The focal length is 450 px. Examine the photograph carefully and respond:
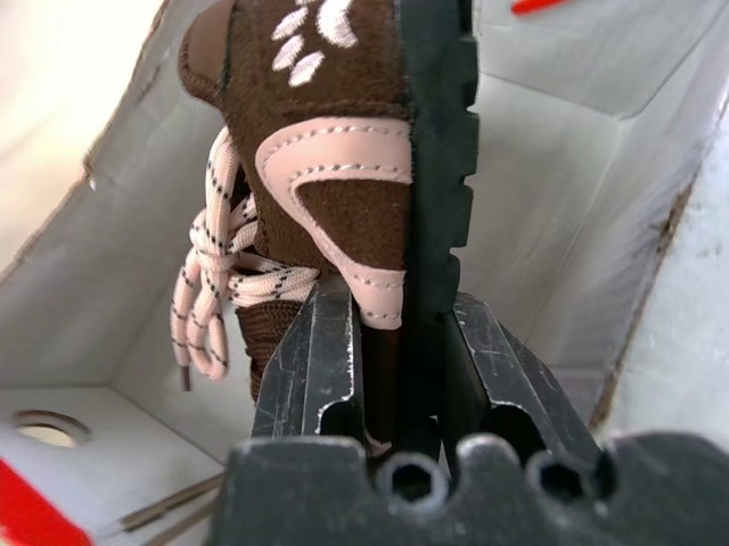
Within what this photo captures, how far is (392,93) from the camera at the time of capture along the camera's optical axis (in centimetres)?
6.2

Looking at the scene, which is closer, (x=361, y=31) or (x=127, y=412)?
(x=361, y=31)

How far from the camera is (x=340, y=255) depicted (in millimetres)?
71

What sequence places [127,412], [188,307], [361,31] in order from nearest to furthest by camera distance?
[361,31] < [188,307] < [127,412]

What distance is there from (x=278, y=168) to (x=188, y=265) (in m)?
0.06

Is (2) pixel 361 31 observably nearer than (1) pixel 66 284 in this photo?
Yes

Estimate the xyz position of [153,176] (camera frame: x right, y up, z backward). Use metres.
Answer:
(-0.075, 0.034, -0.161)

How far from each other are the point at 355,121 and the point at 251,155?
0.02 m

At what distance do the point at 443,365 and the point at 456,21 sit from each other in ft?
0.18

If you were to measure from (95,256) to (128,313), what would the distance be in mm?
37

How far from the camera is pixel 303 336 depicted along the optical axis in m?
0.07

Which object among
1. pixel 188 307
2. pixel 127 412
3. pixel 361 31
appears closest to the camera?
pixel 361 31

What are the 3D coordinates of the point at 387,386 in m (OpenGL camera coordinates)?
(0.005, -0.020, -0.080)

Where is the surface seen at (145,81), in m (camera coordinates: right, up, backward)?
(-0.067, 0.059, -0.138)

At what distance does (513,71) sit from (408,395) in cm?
16.1

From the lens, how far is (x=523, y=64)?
18.3cm

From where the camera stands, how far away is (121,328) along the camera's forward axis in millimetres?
186

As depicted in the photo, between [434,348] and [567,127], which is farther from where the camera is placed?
[567,127]

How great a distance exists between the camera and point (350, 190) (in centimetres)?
6.6

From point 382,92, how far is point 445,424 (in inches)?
2.21

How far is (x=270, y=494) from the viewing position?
46 millimetres

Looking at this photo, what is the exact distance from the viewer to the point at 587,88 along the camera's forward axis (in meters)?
0.18

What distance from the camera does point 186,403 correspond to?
0.19 meters
